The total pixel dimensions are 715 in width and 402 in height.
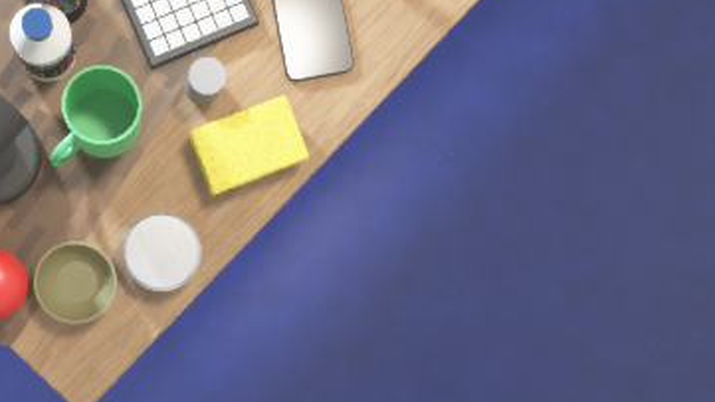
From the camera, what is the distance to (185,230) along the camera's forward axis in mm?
891

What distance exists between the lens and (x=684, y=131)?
185.9 centimetres

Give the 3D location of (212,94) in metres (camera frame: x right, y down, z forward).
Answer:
(-0.152, -0.112, 0.889)

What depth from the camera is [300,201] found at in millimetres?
1646

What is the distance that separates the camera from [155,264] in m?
0.879

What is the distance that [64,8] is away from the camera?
0.854 m

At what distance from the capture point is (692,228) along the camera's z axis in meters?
1.846

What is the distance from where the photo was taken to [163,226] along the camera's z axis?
0.885 m

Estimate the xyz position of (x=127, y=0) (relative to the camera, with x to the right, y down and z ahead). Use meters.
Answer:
(-0.250, -0.219, 0.915)

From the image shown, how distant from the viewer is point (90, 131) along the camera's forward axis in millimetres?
902

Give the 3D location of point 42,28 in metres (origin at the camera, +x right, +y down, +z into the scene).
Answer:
(-0.299, -0.166, 0.786)

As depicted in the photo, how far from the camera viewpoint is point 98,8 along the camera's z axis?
36.21 inches
